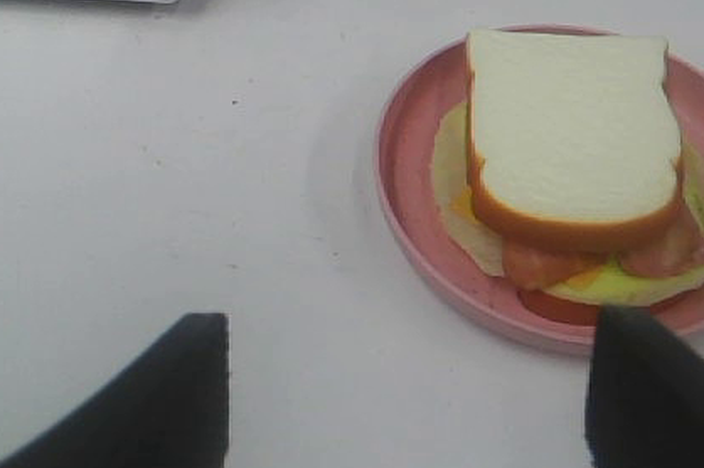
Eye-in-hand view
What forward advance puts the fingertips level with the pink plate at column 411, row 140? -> 32.0 centimeters
